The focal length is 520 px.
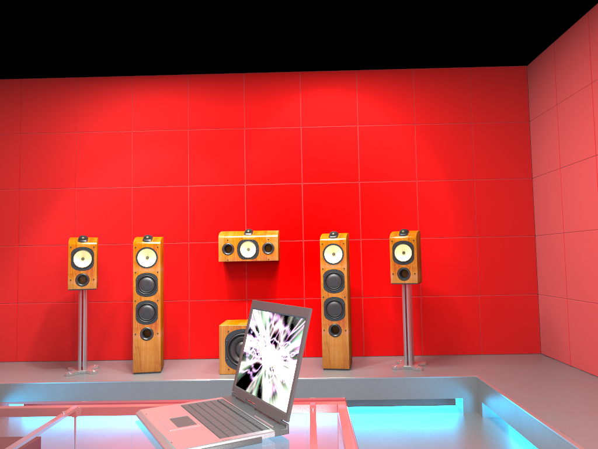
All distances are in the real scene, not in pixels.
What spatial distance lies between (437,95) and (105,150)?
2969 millimetres

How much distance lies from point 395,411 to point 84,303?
8.10 feet

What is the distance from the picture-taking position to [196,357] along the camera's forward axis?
4.45 m

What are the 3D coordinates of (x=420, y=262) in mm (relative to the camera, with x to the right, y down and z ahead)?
(945, 294, 4037)

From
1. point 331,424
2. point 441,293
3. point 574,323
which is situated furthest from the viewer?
point 441,293

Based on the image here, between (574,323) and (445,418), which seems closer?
(445,418)

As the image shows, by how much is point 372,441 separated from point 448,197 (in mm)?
2248

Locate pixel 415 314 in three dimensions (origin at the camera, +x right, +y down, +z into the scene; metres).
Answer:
(1.00, 0.77, 4.44)

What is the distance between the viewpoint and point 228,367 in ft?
12.6

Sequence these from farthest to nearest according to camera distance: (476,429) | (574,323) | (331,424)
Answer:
(574,323) → (476,429) → (331,424)

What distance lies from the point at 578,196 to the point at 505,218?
79 centimetres

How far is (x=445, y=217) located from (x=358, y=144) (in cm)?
99

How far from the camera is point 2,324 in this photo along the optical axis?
4504 millimetres

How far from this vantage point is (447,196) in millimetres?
4498

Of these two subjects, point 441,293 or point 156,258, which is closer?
point 156,258

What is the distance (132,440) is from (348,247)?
303 cm

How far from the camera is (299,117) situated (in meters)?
4.57

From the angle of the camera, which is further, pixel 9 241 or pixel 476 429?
pixel 9 241

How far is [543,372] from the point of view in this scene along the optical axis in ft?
12.2

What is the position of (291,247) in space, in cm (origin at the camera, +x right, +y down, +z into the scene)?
(-7, 20, 450)

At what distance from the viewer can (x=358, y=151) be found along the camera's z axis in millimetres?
4542

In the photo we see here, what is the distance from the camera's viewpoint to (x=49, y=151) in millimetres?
4596

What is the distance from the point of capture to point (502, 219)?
448 centimetres
